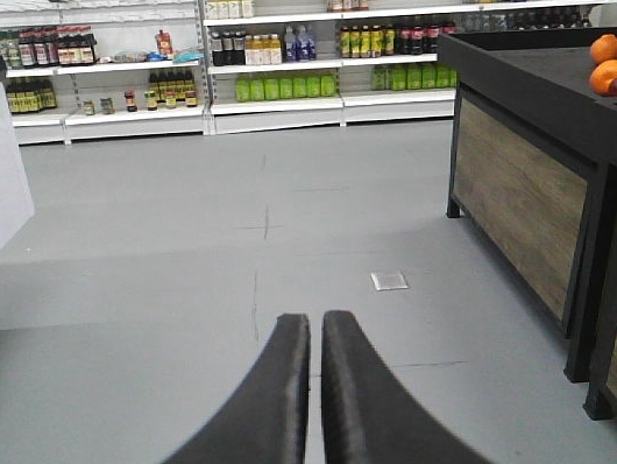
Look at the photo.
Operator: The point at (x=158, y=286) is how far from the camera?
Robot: Around 2087mm.
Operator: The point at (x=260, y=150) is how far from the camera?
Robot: Around 3519mm.
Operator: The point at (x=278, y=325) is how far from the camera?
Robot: Around 108mm.
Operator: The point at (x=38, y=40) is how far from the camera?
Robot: Around 3764mm.
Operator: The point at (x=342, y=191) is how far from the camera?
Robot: Around 2837mm.
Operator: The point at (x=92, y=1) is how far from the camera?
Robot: Around 3860mm.
